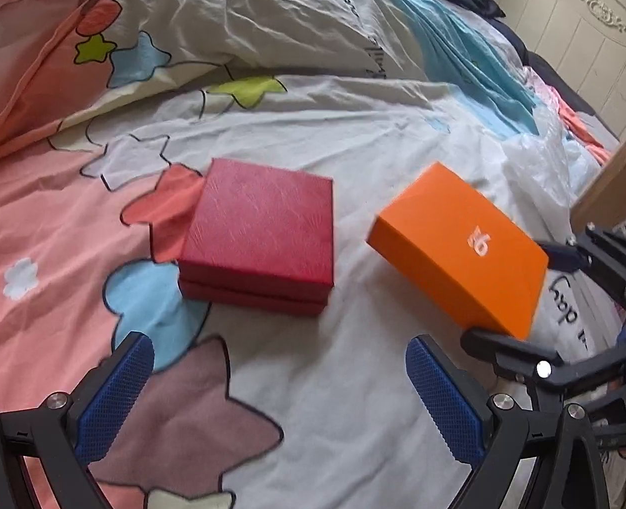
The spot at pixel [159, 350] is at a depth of 0.124 m.
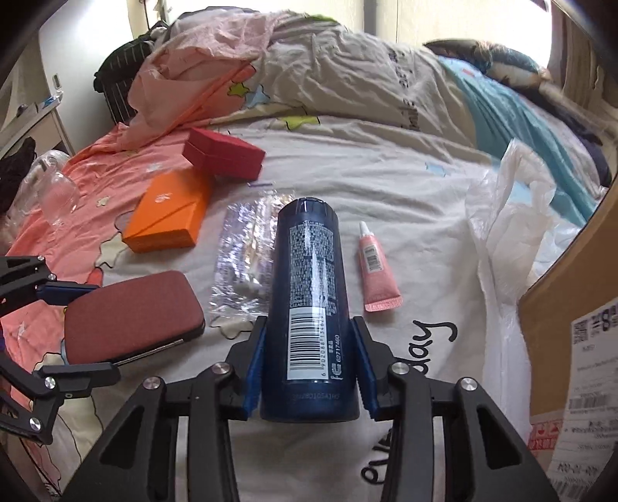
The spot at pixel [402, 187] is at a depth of 0.221 m.
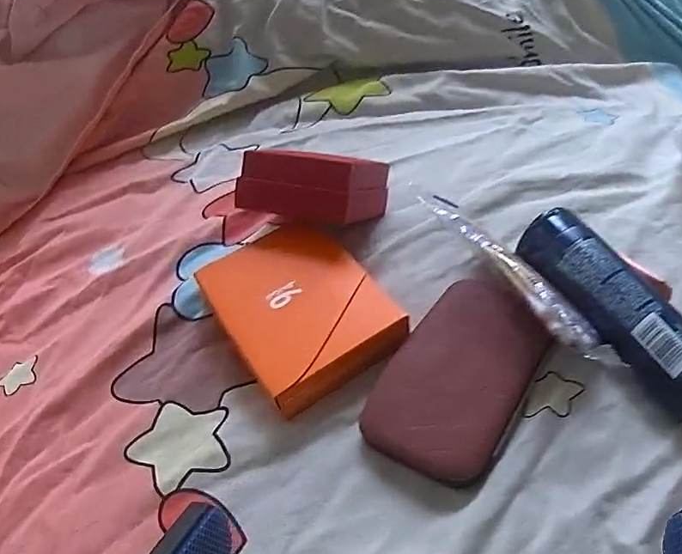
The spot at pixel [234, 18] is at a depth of 0.431 m.
